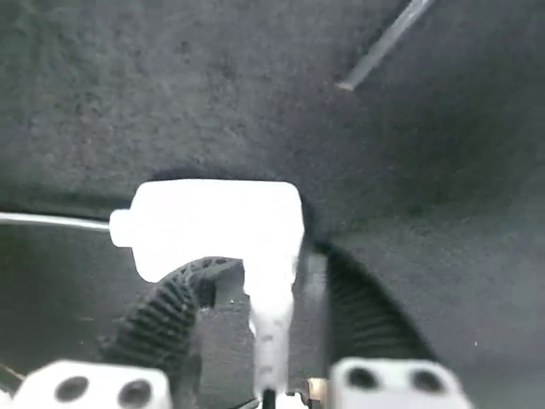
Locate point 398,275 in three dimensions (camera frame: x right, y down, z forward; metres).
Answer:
(0.045, 0.026, 0.135)

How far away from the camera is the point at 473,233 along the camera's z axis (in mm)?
121

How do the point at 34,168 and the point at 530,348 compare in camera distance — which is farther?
the point at 530,348

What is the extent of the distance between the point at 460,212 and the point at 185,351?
0.087 m

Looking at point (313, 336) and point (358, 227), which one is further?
point (313, 336)

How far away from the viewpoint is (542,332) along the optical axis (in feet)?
0.508

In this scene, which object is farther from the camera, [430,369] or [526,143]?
[526,143]

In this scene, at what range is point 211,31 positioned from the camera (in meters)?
0.084

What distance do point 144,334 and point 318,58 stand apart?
74 millimetres

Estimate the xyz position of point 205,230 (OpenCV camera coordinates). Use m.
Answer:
(-0.019, 0.009, 0.118)

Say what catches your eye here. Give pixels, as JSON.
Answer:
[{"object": "held plug", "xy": [271, 324]}]

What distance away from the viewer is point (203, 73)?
0.294ft

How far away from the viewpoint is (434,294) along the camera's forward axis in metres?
0.141

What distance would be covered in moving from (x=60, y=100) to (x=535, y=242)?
14.3 cm

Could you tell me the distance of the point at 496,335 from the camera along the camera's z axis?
0.158m

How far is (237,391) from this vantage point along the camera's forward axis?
193 mm

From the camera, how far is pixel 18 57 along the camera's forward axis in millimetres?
88
